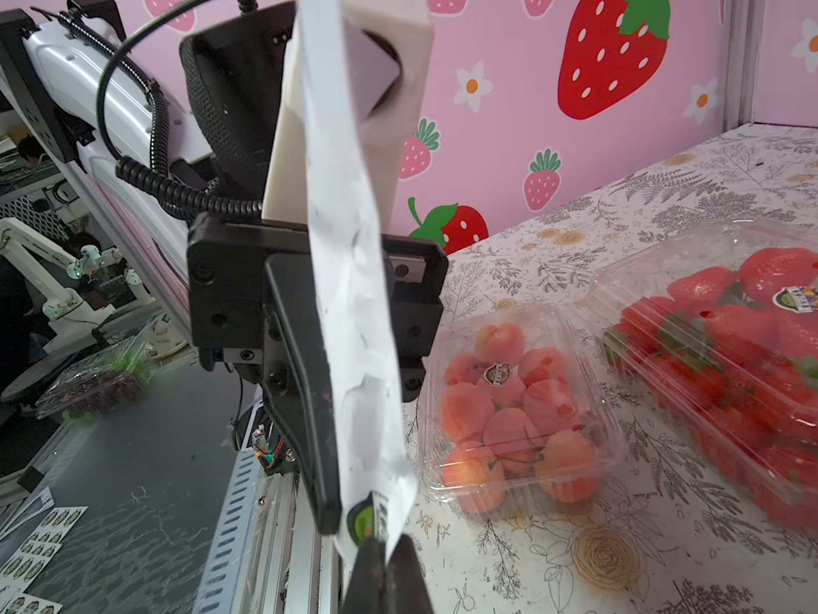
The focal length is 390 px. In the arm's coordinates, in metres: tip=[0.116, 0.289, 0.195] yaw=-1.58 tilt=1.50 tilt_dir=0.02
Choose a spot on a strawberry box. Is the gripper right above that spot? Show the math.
Strawberry box: pixel (778, 329)
Going straight down, the gripper lands at: (385, 562)
Error right in the image ~ 0.221 m
Error up in the image ~ 0.157 m
Image right, in the arm's axes = (cos(yaw), sin(yaw)) = (cos(-1.58), sin(-1.58)) = (-0.009, -1.000)
Image up, in the arm's axes = (-sin(yaw), cos(yaw)) = (1.000, -0.009)
Move = error right * image right + error up * image up = 0.221 * (-0.009, -1.000) + 0.157 * (1.000, -0.009) = (0.155, -0.222) m
Target = tip + move = (0.116, 0.289) + (0.155, -0.222) = (0.271, 0.067) m
Length of the move = sqrt(0.155**2 + (-0.222)**2) = 0.271 m
Lined up (within 0.02 m)? 0.271 >= 0.02, so no
